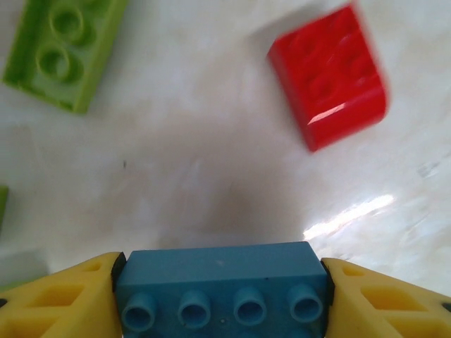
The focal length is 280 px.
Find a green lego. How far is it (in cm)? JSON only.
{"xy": [65, 36], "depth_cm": 10.7}
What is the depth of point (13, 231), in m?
0.129
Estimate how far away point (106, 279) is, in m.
0.076
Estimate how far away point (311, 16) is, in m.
0.116
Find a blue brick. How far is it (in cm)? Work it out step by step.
Location: (256, 291)
Opposite edges: (116, 290), (325, 290)
Size in the image = 325 - 116 = 209 px
Actual size ≈ 5.8 cm
Distance = focal length · actual size / size in the image = 280 · 5.8 / 209 = 7.8 cm
